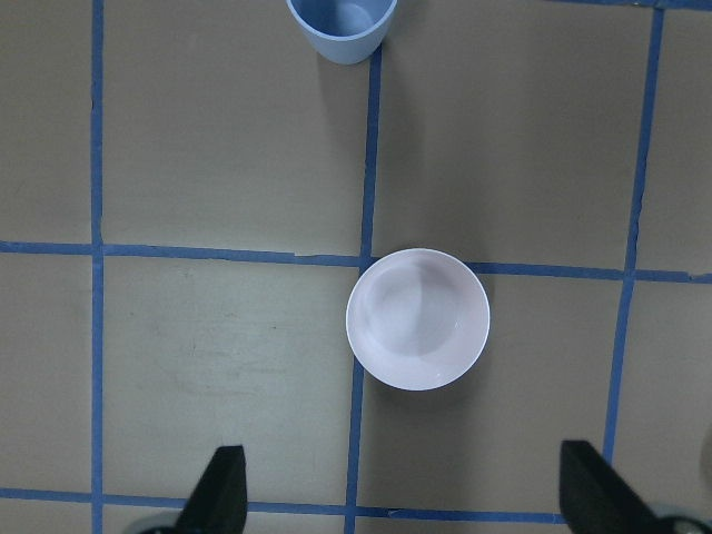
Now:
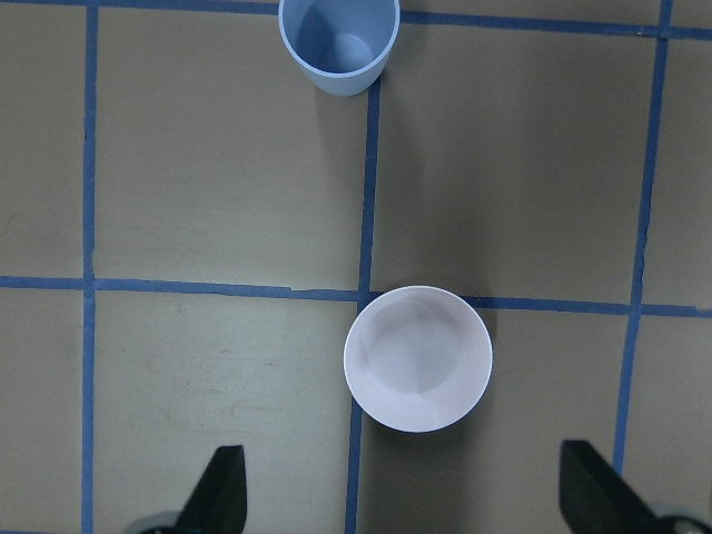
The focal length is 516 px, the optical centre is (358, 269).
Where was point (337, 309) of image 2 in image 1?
[339, 274]
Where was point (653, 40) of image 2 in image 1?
[650, 10]
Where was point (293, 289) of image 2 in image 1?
[296, 255]
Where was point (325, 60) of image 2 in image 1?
[327, 27]
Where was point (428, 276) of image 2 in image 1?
[428, 242]
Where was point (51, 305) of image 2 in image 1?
[61, 270]
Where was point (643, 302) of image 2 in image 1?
[637, 267]
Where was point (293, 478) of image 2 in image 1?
[296, 439]
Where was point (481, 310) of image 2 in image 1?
[479, 275]
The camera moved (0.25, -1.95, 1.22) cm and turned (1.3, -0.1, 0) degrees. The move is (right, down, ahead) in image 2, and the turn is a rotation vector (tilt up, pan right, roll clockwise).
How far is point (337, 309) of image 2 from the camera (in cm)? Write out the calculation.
Match in image 1: (339, 274)
Lens distortion: small
With the camera's turn undone = (339, 274) rotated by (-1.3, 0.1, 0) degrees = (340, 286)
Parallax in y = 286 − 309 = -23 px
Pixels from centre = 286 − 269 = 17 px
Depth = (focal length × move down − pixels from centre × move ahead) ÷ parallax = (516 × (-1.95) − 17 × 1.22) ÷ (-23) = (-1006.2 − 20.74) ÷ (-23) = -1026.94 ÷ (-23) = 44.6 cm
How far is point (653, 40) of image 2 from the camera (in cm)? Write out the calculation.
Match in image 1: (650, 10)
Lens distortion: small
With the camera's turn undone = (650, 10) rotated by (-1.3, 0.1, 0) degrees = (648, 24)
Parallax in y = 24 − 40 = -16 px
Pixels from centre = 24 − 269 = -245 px
Depth = (focal length × move down − pixels from centre × move ahead) ÷ parallax = (516 × (-1.95) − (-245) × 1.22) ÷ (-16) = (-1006.2 − (-298.9)) ÷ (-16) = -707.3 ÷ (-16) = 44.2 cm
